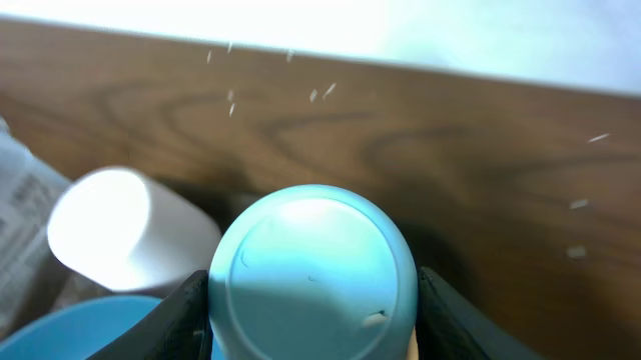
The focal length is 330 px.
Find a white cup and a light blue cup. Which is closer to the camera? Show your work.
White cup: pixel (134, 238), depth ≈ 16.4 cm
Light blue cup: pixel (312, 271), depth ≈ 8.2 cm
Depths: 8.2 < 16.4
Closer: light blue cup
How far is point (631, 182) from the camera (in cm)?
23.9
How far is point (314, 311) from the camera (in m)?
0.078
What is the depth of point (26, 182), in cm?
21.9
